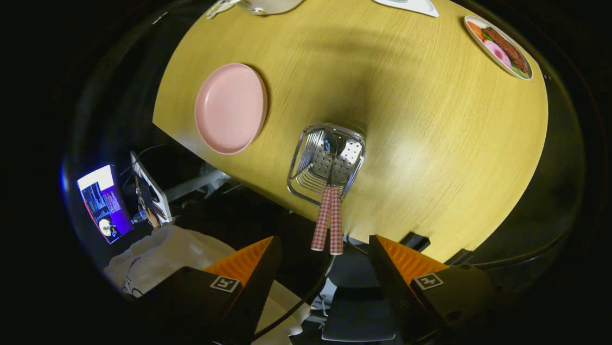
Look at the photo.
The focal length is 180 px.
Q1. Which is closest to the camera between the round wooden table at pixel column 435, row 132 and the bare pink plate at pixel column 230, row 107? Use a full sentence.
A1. Of the round wooden table at pixel column 435, row 132 and the bare pink plate at pixel column 230, row 107, the one in front from the camera's view is the round wooden table.

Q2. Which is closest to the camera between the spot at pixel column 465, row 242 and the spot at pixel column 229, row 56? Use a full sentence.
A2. Of the spot at pixel column 465, row 242 and the spot at pixel column 229, row 56, the one in front from the camera's view is the spot at pixel column 465, row 242.

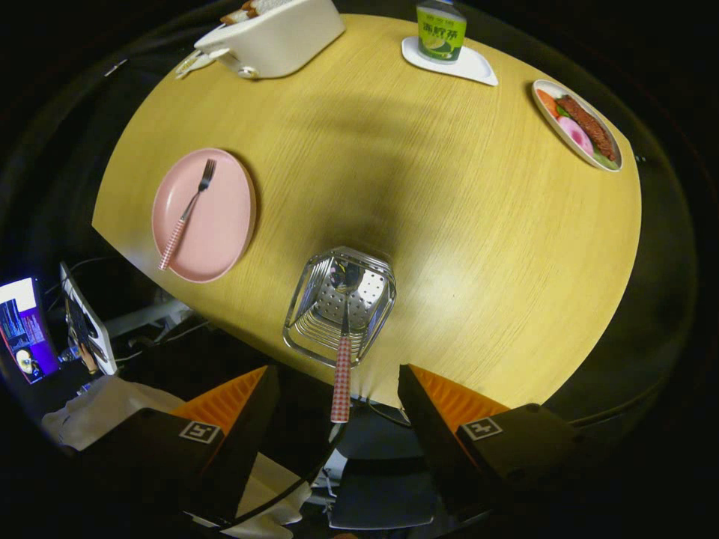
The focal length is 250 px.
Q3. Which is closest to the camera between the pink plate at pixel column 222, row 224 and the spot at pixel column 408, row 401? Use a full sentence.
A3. Of the pink plate at pixel column 222, row 224 and the spot at pixel column 408, row 401, the one in front from the camera's view is the spot at pixel column 408, row 401.

